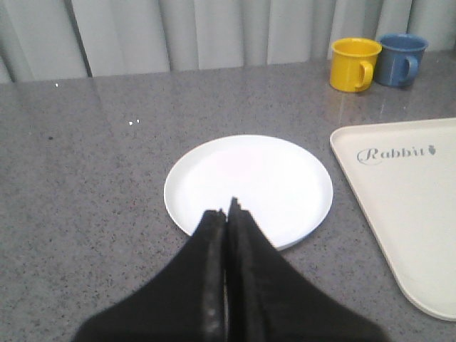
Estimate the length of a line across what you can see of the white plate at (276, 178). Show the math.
Actual span ~ 18.6 cm
Edges: (168, 175), (331, 202)
Span in pixels = sqrt((331 - 168)**2 + (202 - 175)**2) = 165 px
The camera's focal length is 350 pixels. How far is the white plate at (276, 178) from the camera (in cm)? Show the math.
Depth = focal length * actual span / span in pixels = 350 * 18.6 / 165 = 39.5 cm
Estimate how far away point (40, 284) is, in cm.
32.8
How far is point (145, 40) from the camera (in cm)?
64.8
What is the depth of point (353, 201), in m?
0.387
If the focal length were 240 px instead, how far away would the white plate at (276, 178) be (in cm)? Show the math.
Depth = focal length * actual span / span in pixels = 240 * 18.6 / 165 = 27.1 cm
